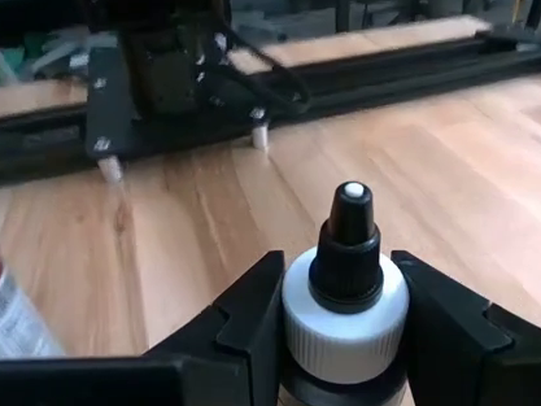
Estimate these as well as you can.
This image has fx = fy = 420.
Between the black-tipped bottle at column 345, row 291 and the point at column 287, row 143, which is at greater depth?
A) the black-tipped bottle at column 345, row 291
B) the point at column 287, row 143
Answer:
B
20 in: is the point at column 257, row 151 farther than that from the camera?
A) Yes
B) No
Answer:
B
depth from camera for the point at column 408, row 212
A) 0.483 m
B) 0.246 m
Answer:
B
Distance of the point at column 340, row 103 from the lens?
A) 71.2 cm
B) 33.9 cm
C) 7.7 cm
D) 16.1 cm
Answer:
B
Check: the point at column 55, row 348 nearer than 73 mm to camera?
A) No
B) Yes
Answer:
A
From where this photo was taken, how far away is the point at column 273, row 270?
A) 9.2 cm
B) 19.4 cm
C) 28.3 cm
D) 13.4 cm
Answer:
A
